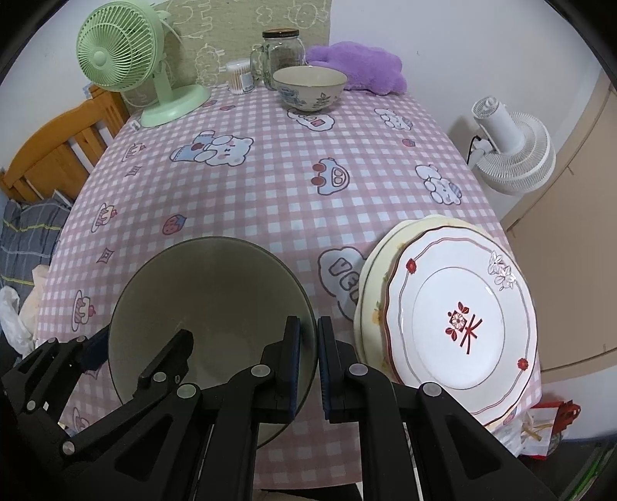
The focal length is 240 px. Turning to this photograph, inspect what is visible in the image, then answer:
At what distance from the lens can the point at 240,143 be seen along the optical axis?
0.310m

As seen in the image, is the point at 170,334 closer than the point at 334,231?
Yes

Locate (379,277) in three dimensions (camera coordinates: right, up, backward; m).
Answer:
(0.056, -0.010, -0.176)

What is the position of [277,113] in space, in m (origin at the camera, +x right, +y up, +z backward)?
(-0.051, 0.264, -0.353)

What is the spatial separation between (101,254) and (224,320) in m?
0.231

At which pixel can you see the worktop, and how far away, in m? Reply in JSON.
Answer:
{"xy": [270, 185], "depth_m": 0.269}

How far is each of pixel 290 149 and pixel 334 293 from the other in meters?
0.212

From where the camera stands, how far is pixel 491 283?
0.185m

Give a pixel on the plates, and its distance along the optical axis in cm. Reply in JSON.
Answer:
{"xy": [458, 328], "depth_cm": 17.3}

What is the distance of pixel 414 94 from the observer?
1.592 ft

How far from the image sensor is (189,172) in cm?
28.3

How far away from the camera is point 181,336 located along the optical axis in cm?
11.7

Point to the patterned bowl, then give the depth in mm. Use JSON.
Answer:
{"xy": [310, 91], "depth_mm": 280}

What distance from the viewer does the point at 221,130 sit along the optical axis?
0.329 m

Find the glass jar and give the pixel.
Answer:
(282, 52)

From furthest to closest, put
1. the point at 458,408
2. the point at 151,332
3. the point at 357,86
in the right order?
1. the point at 357,86
2. the point at 151,332
3. the point at 458,408

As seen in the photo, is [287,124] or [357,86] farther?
[357,86]

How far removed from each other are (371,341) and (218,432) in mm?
125

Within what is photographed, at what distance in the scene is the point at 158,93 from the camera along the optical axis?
0.337m

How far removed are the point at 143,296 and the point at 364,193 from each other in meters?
0.247

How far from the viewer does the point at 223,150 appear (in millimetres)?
304
